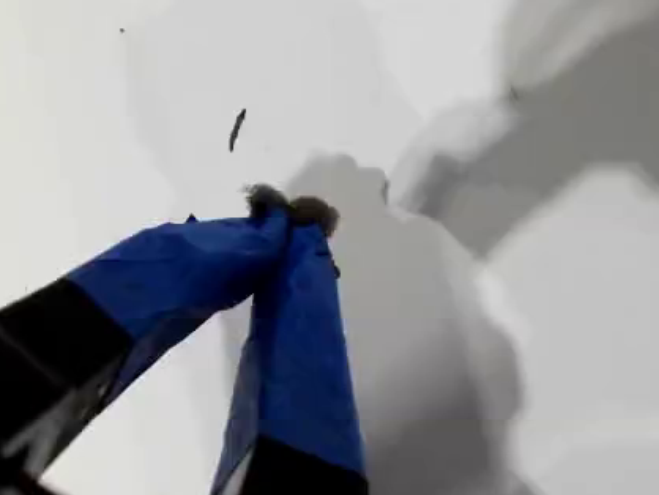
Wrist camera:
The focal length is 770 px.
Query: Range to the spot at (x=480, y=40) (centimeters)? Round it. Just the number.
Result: 18
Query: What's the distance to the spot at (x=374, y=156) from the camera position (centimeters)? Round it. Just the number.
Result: 19
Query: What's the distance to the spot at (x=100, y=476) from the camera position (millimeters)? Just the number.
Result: 237
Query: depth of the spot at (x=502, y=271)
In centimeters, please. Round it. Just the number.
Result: 19
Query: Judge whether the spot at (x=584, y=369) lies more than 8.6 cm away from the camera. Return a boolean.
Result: True
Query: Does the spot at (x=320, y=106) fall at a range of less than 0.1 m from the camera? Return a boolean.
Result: False
